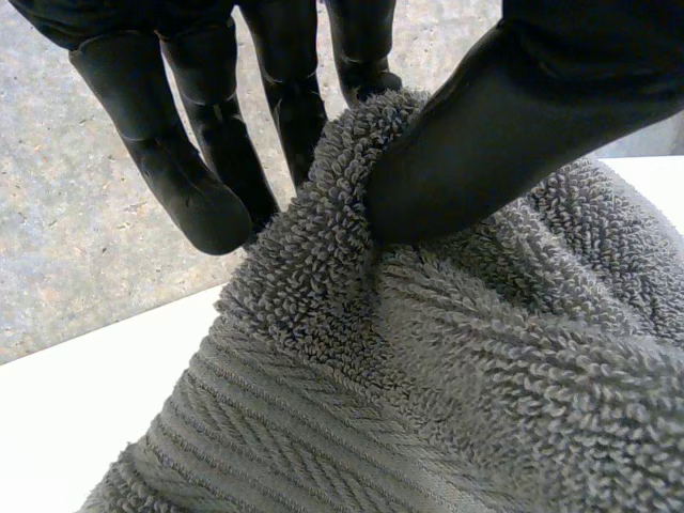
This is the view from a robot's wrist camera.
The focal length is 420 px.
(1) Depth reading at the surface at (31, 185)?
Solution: approximately 20.0 in
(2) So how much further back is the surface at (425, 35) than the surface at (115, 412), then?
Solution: approximately 13.5 in
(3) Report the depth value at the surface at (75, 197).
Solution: approximately 20.9 in
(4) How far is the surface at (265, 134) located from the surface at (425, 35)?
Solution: approximately 12.9 in
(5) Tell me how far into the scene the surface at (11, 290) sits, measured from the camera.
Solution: approximately 20.4 in
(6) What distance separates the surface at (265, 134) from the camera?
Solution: approximately 24.3 in
